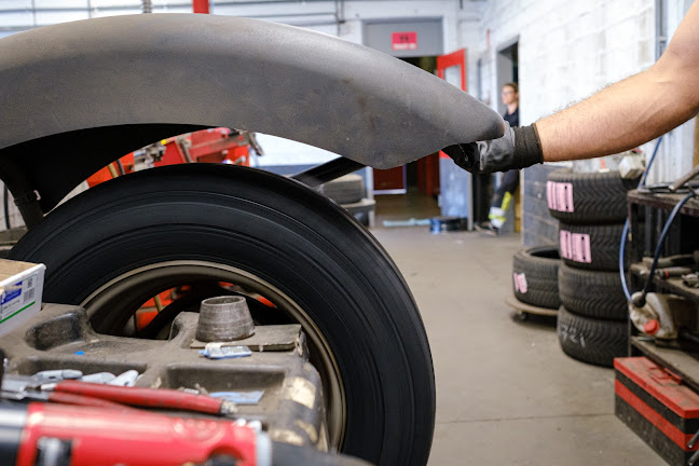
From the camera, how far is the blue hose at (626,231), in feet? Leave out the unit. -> 13.9
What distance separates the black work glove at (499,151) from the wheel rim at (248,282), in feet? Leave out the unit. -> 2.1
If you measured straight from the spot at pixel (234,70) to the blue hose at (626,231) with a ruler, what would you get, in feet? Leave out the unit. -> 8.7
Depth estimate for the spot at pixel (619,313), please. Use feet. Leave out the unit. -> 14.8
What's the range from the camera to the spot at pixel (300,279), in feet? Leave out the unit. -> 7.0
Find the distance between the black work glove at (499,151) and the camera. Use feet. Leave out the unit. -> 7.4
